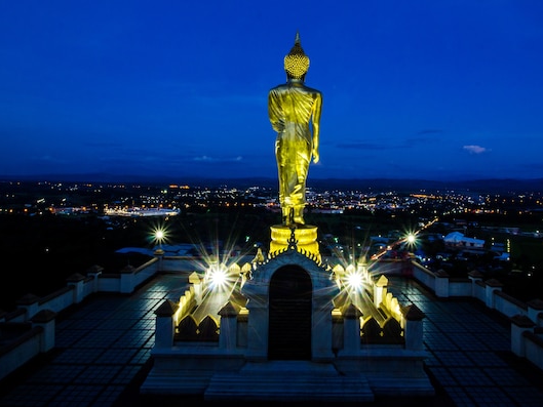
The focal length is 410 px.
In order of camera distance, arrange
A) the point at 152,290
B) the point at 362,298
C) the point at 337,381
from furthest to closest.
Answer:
the point at 152,290
the point at 362,298
the point at 337,381

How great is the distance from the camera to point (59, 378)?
8380 millimetres

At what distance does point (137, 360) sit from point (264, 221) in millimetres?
40250

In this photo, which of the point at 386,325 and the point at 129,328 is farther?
the point at 129,328

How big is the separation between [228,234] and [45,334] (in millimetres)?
35438

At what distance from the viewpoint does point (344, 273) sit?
11.6 metres

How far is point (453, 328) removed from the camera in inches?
437

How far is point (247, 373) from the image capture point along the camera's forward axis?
7.81 m

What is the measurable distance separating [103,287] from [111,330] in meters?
3.85

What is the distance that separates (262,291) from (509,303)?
7.92 m

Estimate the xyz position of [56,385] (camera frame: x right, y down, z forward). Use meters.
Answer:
(-4.10, 3.50, 8.09)

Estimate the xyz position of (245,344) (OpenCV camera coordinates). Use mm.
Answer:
(-497, 2768, 8119)

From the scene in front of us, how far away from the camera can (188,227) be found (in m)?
49.4

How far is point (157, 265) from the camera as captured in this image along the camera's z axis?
17336 millimetres

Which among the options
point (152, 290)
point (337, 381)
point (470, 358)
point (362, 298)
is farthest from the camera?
point (152, 290)

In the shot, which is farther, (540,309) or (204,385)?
(540,309)

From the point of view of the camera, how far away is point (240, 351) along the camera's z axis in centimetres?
801

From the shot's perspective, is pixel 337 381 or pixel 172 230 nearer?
pixel 337 381

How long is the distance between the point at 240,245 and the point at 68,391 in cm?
2942

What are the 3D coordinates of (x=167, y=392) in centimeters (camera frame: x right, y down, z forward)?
(-191, 349, 774)

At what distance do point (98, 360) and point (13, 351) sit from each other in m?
1.61

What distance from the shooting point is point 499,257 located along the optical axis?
123ft

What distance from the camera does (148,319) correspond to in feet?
39.1
